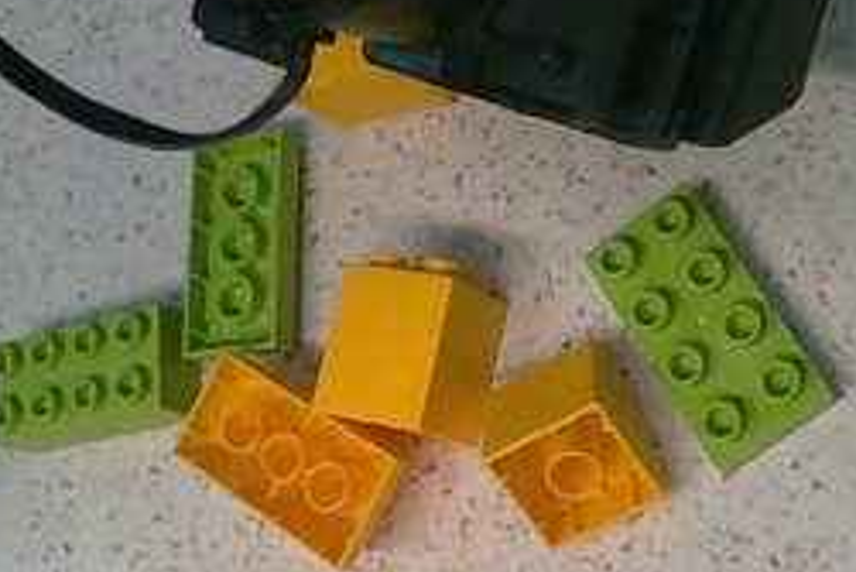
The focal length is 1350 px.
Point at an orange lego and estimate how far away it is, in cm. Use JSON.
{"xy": [419, 327], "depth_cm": 32.5}
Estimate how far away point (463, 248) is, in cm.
36.1
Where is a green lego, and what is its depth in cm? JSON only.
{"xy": [720, 344], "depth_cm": 31.2}
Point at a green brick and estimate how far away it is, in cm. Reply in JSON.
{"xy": [90, 378], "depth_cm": 38.3}
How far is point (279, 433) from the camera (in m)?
0.350
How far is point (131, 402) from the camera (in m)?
0.374
